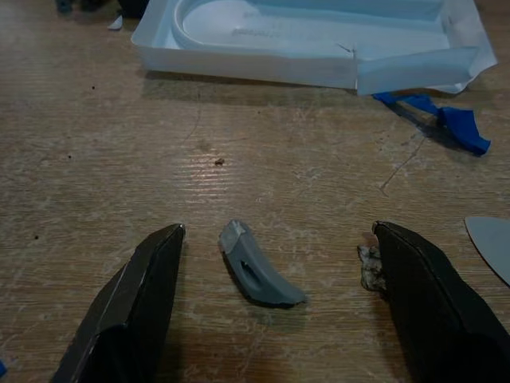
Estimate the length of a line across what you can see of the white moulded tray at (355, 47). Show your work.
Actual span ≈ 17.3 cm
Edge pixels: (138, 47), (491, 47)
Apparent span = 491 − 138 = 353 px
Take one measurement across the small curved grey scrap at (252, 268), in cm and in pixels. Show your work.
Actual span ≈ 3.1 cm
Edge pixels: (221, 231), (285, 307)
Apparent span = √((285 − 221)² + (307 − 231)²) = 99 px
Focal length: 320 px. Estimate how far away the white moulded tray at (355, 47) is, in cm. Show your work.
Distance = focal length × actual span ÷ apparent span = 320 × 17.3 ÷ 353 = 15.7 cm
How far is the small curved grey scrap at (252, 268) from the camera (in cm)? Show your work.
Distance = focal length × actual span ÷ apparent span = 320 × 3.1 ÷ 99 = 10.0 cm
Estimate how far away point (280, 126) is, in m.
0.150
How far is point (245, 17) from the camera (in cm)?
17.8
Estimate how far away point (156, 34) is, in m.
0.165
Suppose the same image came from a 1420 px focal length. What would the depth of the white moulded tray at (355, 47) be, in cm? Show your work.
Distance = focal length × actual span ÷ apparent span = 1420 × 17.3 ÷ 353 = 69.6 cm
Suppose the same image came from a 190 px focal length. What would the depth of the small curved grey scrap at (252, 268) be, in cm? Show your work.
Distance = focal length × actual span ÷ apparent span = 190 × 3.1 ÷ 99 = 5.9 cm
